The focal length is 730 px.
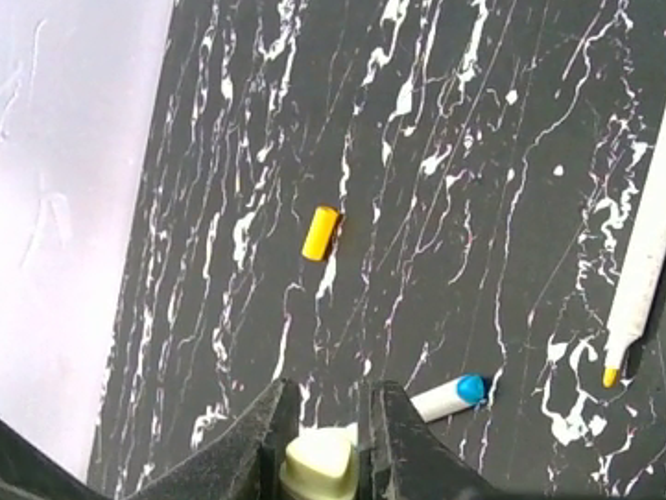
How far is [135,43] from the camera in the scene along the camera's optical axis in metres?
0.76

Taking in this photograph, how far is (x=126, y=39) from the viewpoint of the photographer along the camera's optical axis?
29.68 inches

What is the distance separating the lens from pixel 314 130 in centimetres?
47.0

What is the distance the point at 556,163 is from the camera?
29.7 centimetres

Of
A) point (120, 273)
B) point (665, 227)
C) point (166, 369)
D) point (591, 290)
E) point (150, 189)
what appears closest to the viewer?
point (665, 227)

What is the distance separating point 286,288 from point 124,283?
0.33 metres

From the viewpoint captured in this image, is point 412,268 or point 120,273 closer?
point 412,268

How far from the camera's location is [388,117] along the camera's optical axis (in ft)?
1.32

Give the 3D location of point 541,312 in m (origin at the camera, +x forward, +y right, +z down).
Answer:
(0.289, 0.084, 0.025)

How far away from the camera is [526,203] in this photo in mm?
306

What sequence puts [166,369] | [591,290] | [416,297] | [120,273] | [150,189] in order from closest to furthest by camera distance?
[591,290] < [416,297] < [166,369] < [150,189] < [120,273]

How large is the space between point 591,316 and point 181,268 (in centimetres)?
41.7

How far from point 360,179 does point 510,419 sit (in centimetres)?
17.4

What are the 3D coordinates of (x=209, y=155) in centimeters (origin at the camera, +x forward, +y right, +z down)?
(60.7, -10.0, -7.6)

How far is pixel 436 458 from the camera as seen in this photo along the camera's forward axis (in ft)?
0.31

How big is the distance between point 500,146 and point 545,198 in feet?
0.13

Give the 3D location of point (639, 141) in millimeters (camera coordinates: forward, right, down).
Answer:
(266, 113, -40)

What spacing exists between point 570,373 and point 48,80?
61.4 centimetres

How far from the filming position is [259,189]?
20.46 inches

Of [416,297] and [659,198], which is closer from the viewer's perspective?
[659,198]

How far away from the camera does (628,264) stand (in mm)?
249

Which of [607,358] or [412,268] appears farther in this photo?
[412,268]

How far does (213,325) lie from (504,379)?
0.975 feet
